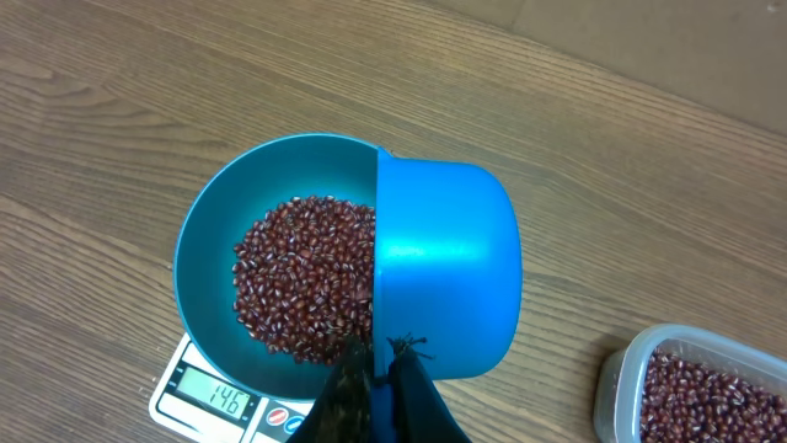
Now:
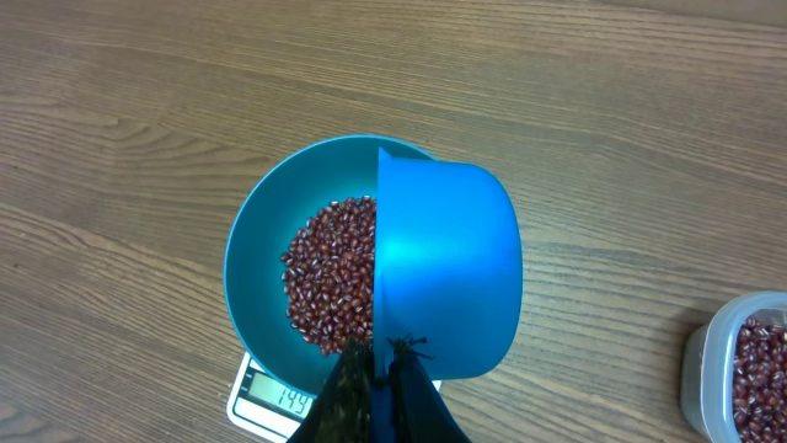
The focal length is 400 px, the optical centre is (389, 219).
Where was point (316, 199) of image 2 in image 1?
[278, 193]
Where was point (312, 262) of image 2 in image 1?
[267, 256]
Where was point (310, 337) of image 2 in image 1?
[256, 334]
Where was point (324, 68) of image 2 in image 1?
[295, 61]
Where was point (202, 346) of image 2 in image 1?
[126, 334]
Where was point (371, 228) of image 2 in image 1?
[333, 228]
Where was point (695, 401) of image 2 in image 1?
[606, 417]
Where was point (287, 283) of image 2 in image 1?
[237, 275]
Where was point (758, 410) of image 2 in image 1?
[653, 427]
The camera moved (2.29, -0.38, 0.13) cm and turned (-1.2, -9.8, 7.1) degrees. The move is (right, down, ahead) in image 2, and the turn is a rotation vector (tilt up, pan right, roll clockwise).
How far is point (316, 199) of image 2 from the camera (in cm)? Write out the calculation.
In image 1: (278, 193)
Lens distortion: small
With the camera's turn undone = (278, 193) rotated by (1.2, 9.8, -7.1) degrees = (346, 195)
Parallax in x = 346 - 316 = 30 px
Pixels from centre = 346 - 389 = -43 px
Depth = (focal length * move right - pixels from centre * move ahead) / parallax = (400 * 2.29 - (-43) * 0.13) / 30 = (916 - (-5.59)) / 30 = 921.59 / 30 = 30.7 cm
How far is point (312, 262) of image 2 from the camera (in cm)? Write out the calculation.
In image 1: (267, 256)
Lens distortion: small
With the camera's turn undone = (267, 256) rotated by (1.2, 9.8, -7.1) degrees = (343, 257)
Parallax in x = 343 - 312 = 31 px
Pixels from centre = 343 - 389 = -46 px
Depth = (focal length * move right - pixels from centre * move ahead) / parallax = (400 * 2.29 - (-46) * 0.13) / 31 = (916 - (-5.98)) / 31 = 921.98 / 31 = 29.7 cm
